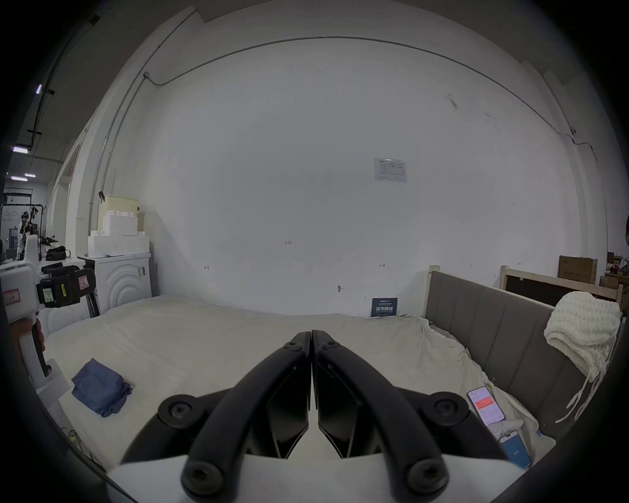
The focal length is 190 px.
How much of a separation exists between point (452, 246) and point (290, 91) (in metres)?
1.741

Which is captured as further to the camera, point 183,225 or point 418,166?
point 183,225

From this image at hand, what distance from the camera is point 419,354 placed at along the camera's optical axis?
0.623m

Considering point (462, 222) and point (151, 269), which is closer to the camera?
point (462, 222)

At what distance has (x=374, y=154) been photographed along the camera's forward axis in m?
1.120

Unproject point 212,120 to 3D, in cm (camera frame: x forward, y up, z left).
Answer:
(121.2, 116.7, 91.0)

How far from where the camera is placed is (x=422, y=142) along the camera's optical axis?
1.073 metres

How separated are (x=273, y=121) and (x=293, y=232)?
88.0cm

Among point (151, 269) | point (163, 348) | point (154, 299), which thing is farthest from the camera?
point (151, 269)

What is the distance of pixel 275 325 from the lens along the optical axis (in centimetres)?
97.5

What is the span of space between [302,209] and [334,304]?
0.657m

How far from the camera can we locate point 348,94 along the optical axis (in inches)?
43.53

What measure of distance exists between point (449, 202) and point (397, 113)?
786mm

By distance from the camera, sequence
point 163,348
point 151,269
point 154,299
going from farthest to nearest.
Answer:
point 151,269
point 154,299
point 163,348

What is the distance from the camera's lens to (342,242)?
116.8 centimetres

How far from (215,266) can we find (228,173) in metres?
0.697

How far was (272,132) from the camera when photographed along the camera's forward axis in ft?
3.850

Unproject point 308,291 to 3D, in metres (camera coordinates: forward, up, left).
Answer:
(1.198, -0.261, 0.040)

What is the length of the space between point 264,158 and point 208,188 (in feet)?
1.641

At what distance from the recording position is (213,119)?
121.0 cm

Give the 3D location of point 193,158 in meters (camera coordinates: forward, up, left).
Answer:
(1.241, 0.806, 1.043)

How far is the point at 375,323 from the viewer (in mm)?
1011

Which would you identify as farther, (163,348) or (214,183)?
(214,183)
